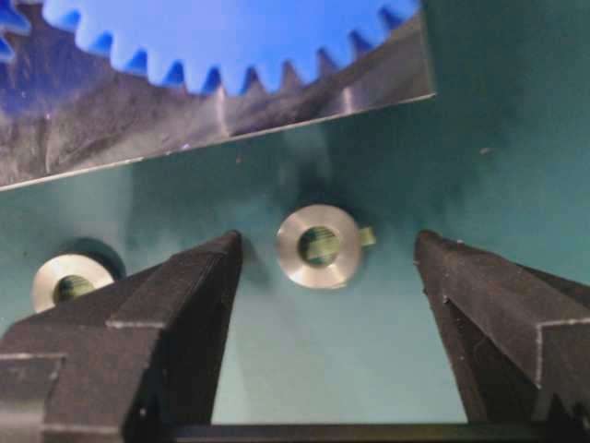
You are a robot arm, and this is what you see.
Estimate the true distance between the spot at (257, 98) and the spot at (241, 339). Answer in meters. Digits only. 0.073
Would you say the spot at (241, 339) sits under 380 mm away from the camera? yep
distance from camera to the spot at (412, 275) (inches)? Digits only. 6.8
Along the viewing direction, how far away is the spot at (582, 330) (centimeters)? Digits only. 8.8
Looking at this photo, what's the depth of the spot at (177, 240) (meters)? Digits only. 0.168
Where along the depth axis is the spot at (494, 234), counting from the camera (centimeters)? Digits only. 17.2
